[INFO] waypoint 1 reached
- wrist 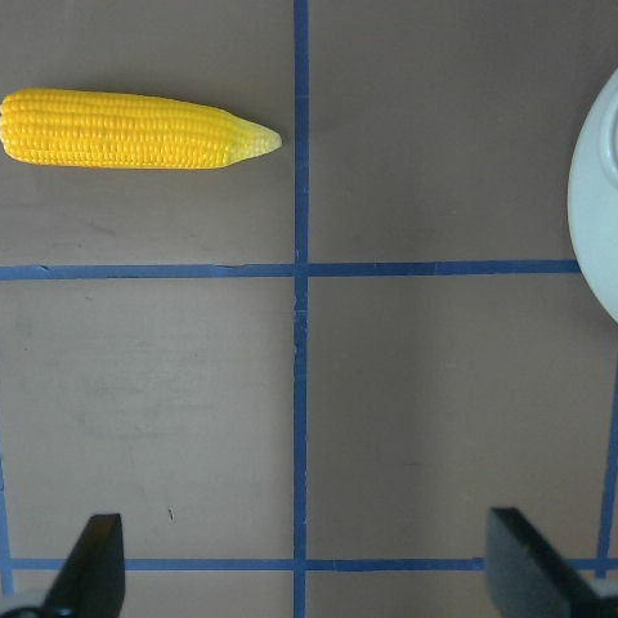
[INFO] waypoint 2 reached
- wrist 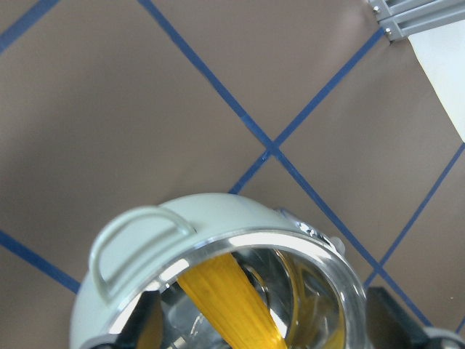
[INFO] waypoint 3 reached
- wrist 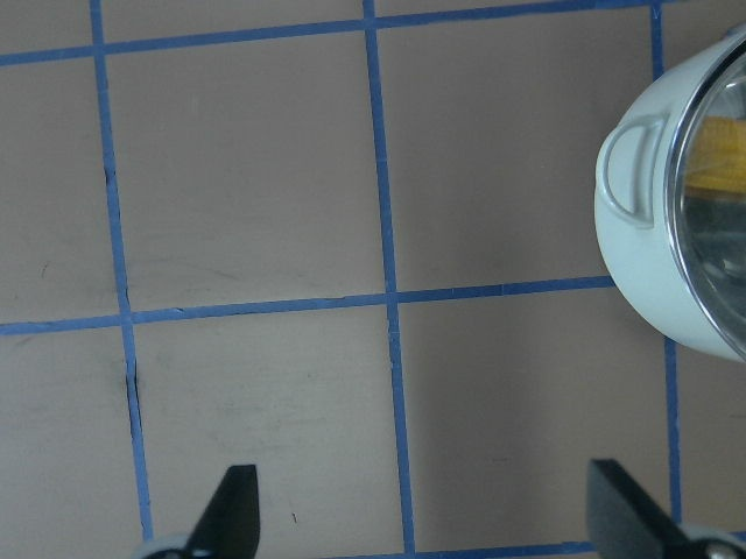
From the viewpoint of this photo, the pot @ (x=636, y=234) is thirty-seven centimetres away.
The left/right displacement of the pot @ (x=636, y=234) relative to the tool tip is sixteen centimetres right.
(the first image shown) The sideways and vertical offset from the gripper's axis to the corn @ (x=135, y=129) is nine centimetres left and fifteen centimetres up.
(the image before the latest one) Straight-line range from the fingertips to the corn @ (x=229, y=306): thirteen centimetres.
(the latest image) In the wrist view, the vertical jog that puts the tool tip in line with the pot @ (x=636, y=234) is seven centimetres up.
